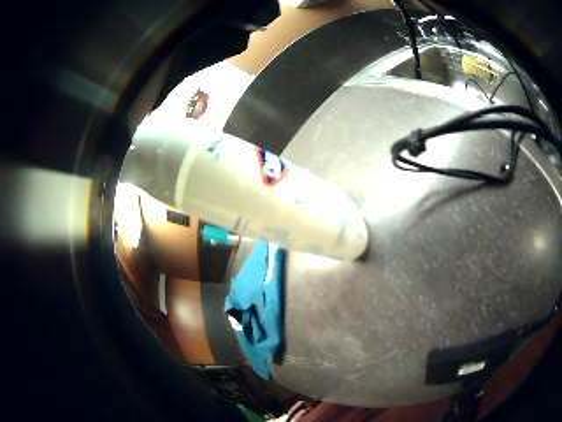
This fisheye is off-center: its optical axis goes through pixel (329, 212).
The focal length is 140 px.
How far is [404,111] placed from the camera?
5.98 inches

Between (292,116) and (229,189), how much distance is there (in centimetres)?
37.7

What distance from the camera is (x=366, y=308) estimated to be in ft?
0.42

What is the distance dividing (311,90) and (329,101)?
0.192 ft

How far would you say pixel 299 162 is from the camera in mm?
304

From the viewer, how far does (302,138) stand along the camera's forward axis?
33.3cm

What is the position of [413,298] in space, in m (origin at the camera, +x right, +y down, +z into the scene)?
(0.077, 0.078, 0.102)

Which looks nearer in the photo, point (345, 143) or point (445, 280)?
point (445, 280)

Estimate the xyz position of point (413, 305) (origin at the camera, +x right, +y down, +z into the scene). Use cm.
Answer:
(7.7, 8.5, 10.0)

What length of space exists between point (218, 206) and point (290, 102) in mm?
380

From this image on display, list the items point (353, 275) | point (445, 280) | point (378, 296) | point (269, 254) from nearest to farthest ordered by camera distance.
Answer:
1. point (445, 280)
2. point (378, 296)
3. point (353, 275)
4. point (269, 254)

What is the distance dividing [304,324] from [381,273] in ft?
0.50

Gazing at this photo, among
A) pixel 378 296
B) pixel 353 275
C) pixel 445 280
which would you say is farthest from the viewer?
pixel 353 275

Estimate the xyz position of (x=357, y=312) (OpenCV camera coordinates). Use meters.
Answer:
(0.031, 0.110, 0.133)

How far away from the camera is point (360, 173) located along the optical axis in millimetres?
181

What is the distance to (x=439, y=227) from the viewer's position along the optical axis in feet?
0.34

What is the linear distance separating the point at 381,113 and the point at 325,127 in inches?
5.22

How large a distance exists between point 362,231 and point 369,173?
0.08 meters

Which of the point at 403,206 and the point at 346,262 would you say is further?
the point at 346,262

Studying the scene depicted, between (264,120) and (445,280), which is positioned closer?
(445,280)

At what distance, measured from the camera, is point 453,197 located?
10.0 cm

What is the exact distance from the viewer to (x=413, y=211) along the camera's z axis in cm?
12.6

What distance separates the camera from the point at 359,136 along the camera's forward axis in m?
0.20
